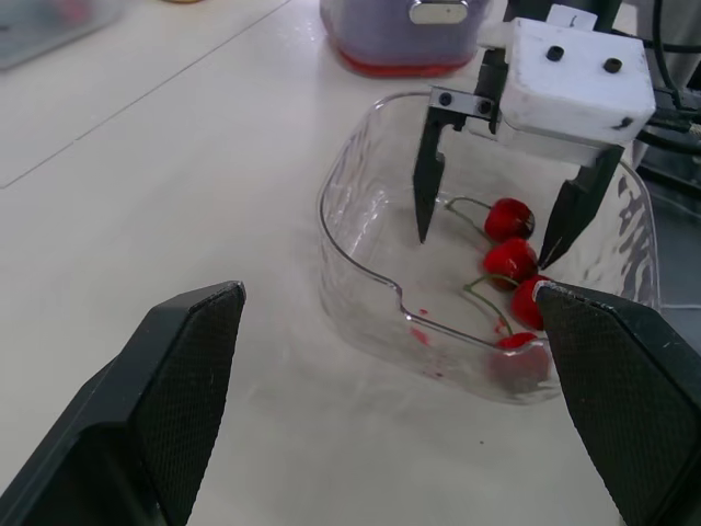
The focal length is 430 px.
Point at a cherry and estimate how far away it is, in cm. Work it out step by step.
Location: (509, 219)
Endpoints: (486, 220), (533, 220)
Apparent size = 533 - 486 = 47 px
Physical size ≈ 2.8 cm
Depth = focal length * physical size / apparent size = 430 * 2.8 / 47 = 25.6 cm
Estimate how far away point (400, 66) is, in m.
0.406
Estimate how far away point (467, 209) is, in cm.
29.7
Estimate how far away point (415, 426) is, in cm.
20.1
